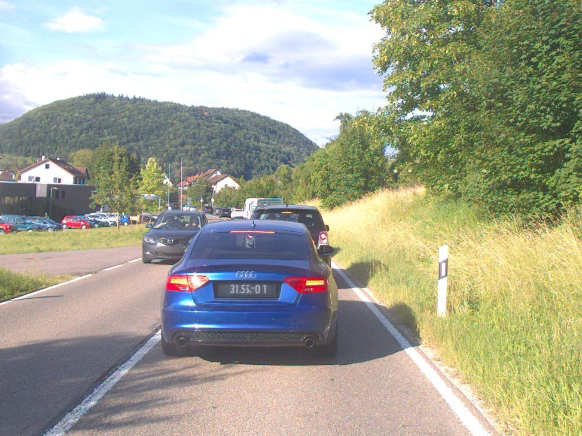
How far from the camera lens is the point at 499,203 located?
1760 cm

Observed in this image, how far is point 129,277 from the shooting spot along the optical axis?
15.6m

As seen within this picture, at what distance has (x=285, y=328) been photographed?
636 cm

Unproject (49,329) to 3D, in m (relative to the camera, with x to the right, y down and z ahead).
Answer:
(-3.02, 1.33, 8.80)

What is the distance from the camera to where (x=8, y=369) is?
659 cm

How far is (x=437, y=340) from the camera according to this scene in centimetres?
812

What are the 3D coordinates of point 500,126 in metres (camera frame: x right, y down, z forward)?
(5.53, -2.30, 18.14)

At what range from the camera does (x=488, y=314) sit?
29.9 ft

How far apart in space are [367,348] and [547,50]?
36.8 feet

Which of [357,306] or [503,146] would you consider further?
[503,146]

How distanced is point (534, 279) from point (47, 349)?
6.98 meters

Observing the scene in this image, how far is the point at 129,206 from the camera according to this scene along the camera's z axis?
67.8 metres

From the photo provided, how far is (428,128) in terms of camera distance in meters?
27.0

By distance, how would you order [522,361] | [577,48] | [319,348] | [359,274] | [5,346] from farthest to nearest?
[577,48]
[359,274]
[5,346]
[319,348]
[522,361]

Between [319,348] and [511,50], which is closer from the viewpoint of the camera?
[319,348]

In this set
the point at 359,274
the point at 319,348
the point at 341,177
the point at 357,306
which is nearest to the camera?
the point at 319,348

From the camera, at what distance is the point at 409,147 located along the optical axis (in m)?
24.8

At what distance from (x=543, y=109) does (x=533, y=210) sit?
2.35m

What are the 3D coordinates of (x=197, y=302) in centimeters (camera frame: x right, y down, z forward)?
(-86, 75, 647)

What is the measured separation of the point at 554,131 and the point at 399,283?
32.2 feet

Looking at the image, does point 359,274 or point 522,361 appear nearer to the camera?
point 522,361

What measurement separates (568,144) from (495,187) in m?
2.48

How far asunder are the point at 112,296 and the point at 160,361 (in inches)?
209
